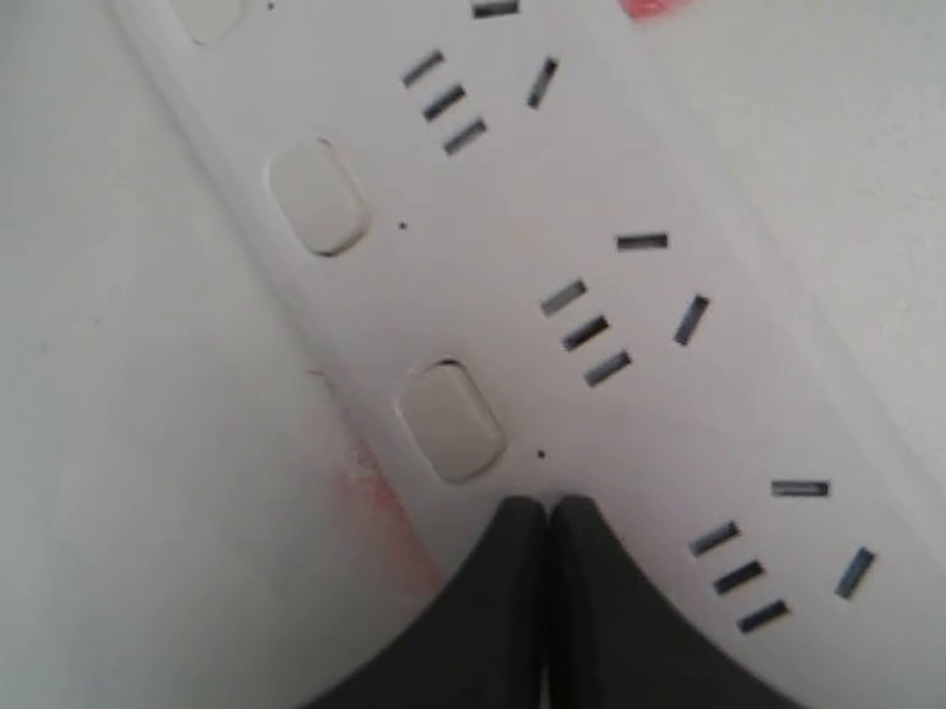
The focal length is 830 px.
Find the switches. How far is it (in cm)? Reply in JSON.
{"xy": [448, 421], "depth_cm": 13.3}
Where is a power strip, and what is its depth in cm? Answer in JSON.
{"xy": [710, 407], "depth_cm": 12.3}
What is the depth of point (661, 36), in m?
0.128
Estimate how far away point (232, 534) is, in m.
0.152
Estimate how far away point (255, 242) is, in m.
0.142
